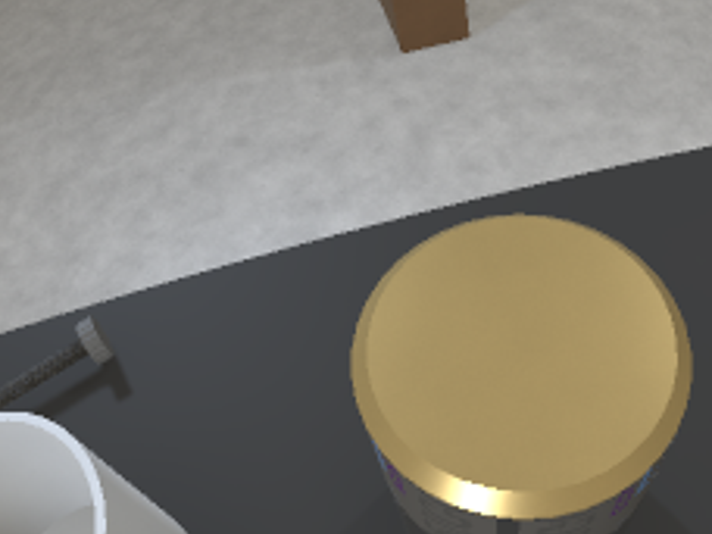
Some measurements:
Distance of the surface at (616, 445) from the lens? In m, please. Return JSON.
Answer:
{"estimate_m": 0.141}
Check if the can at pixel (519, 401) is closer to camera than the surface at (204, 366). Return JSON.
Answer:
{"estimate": true}
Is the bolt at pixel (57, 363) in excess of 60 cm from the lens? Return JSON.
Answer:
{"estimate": false}
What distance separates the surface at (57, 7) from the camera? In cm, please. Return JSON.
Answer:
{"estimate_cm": 184.3}
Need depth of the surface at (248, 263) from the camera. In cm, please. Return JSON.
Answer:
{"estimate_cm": 32.6}
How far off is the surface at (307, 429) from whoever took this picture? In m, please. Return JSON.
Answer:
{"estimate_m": 0.276}
